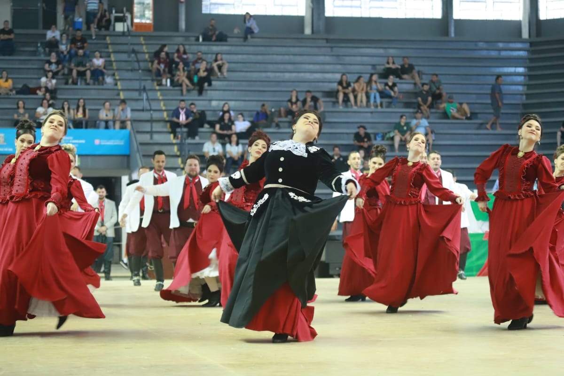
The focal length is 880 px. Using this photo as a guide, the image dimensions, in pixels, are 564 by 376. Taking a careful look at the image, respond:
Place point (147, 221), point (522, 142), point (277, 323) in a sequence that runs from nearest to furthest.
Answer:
1. point (277, 323)
2. point (522, 142)
3. point (147, 221)

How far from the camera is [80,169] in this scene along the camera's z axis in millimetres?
18016

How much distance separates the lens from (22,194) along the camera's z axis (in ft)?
19.5

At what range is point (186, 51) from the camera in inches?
906

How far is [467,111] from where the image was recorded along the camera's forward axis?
22719mm

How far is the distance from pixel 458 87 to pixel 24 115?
11.6 metres

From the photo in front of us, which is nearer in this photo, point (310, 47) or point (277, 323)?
point (277, 323)

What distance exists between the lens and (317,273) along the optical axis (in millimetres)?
15164

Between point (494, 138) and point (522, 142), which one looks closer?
point (522, 142)

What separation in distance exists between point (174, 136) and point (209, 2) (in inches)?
332

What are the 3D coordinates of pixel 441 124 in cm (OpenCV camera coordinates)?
(405, -162, 2223)

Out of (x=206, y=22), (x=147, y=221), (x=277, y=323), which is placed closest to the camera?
(x=277, y=323)

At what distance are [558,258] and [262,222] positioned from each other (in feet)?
8.31

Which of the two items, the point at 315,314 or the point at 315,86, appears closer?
the point at 315,314

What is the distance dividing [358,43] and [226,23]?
4.22 metres

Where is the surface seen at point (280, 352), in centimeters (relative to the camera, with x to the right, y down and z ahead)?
(-1, 94, 501)

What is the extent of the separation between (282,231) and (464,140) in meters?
17.2

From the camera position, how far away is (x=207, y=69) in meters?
22.0

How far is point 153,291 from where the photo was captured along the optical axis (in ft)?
35.9

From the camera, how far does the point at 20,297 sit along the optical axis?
18.9ft

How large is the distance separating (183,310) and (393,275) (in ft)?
6.42

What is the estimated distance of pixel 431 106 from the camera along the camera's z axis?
74.5 ft

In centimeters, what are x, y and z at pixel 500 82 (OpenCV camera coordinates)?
(580, -281, 2319)
